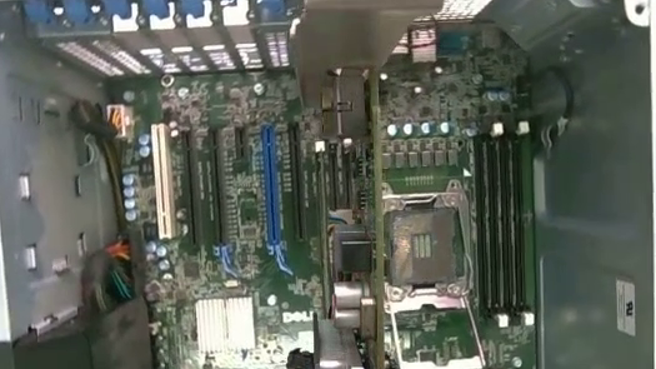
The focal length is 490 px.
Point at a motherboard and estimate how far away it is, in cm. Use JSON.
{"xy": [238, 188], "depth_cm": 38.3}
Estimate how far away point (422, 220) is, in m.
0.386
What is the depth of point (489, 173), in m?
0.385
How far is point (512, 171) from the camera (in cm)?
38.5
